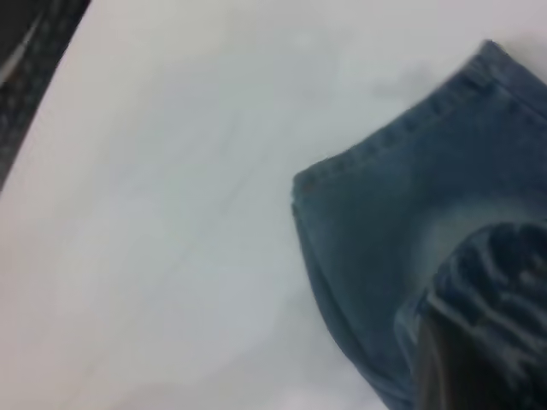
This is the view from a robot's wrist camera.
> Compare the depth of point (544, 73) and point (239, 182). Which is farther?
point (239, 182)
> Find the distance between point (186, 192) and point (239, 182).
6.0 cm
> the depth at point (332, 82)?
46.1 cm
